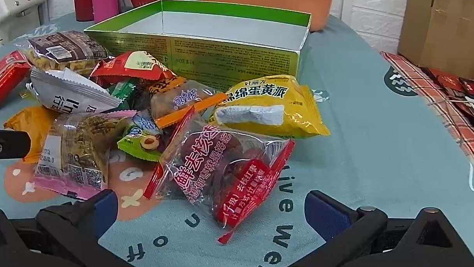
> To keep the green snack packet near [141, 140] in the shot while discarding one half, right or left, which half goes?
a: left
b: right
b
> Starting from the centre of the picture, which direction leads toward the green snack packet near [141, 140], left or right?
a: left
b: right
a
